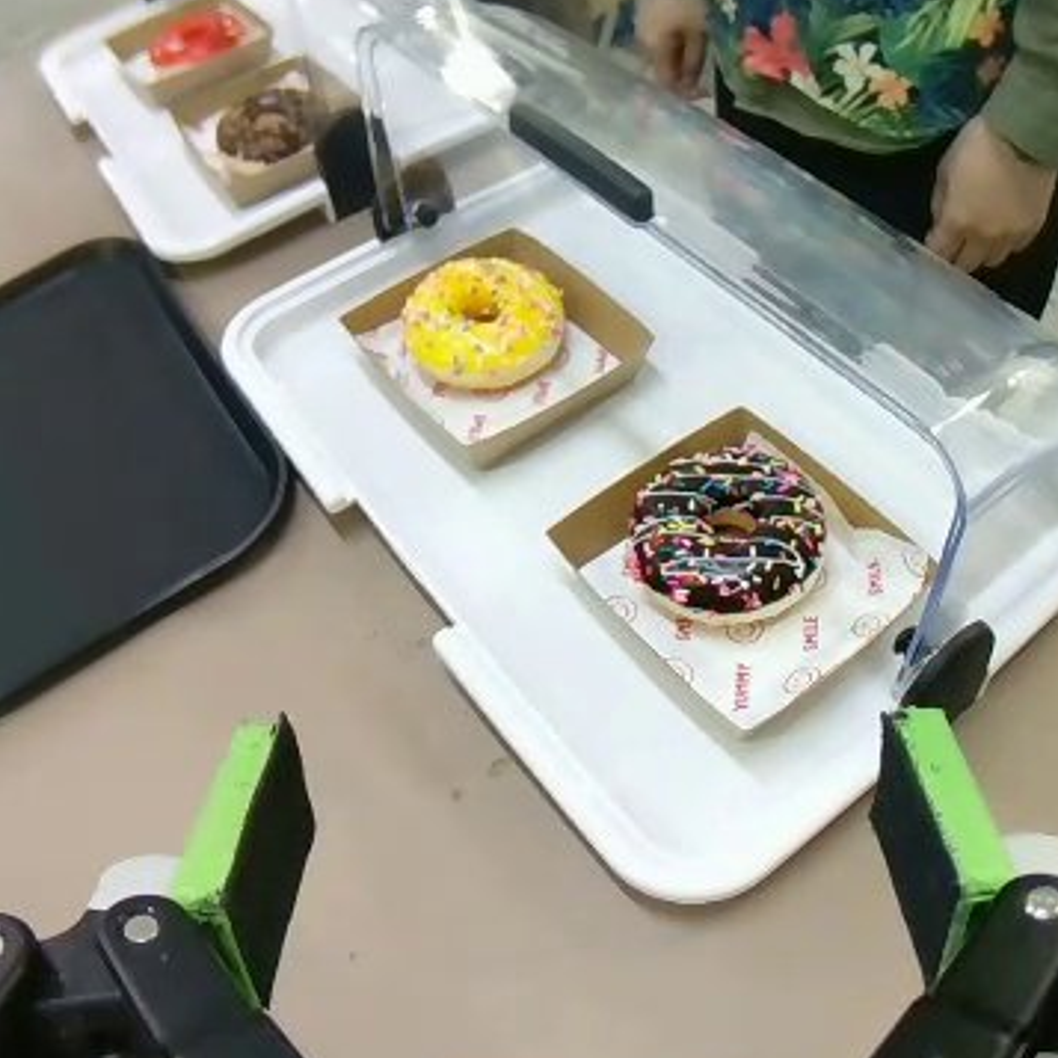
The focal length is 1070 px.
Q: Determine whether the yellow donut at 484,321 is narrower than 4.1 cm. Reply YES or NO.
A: NO.
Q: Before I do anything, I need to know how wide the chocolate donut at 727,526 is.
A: Approx. 9 cm.
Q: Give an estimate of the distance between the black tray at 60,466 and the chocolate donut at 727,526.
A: Approx. 40 cm.
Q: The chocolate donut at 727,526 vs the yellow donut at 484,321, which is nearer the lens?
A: The chocolate donut.
